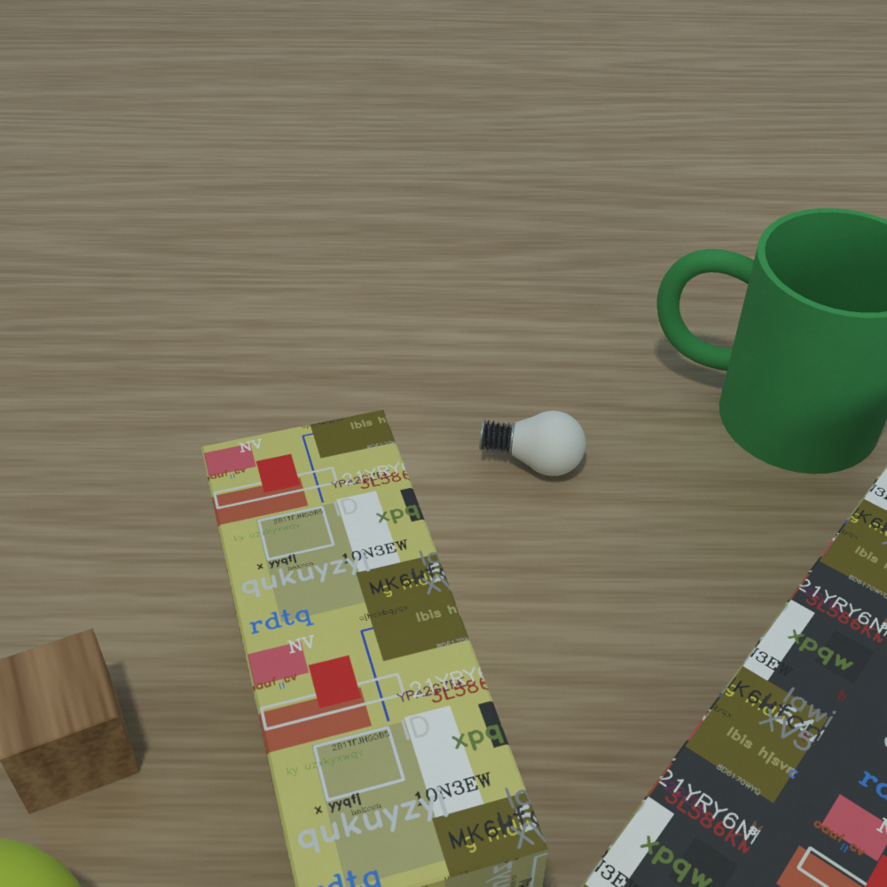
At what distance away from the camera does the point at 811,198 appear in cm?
64.6

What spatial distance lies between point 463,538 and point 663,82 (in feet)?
1.279

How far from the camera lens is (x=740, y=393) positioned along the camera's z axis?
50.1cm

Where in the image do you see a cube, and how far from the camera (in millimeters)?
(61, 722), 376 millimeters

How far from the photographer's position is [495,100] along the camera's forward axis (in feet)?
2.350

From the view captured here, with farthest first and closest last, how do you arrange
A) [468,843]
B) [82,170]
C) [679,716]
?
1. [82,170]
2. [679,716]
3. [468,843]

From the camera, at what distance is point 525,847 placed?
0.971ft

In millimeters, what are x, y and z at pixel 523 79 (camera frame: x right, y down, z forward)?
(50, -229, 734)

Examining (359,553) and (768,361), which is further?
(768,361)

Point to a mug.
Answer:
(796,345)

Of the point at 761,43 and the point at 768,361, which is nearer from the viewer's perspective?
the point at 768,361

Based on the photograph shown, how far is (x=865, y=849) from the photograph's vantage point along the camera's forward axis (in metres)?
0.333

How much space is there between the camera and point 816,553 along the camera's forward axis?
1.553 feet

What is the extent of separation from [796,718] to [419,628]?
0.401ft

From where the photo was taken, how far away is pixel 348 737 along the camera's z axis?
31.7 centimetres

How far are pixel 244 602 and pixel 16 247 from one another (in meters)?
0.345

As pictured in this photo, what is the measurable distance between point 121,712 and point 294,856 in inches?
5.88

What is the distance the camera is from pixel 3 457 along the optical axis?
507 millimetres

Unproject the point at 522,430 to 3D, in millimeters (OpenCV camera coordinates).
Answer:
(33, -5, 489)
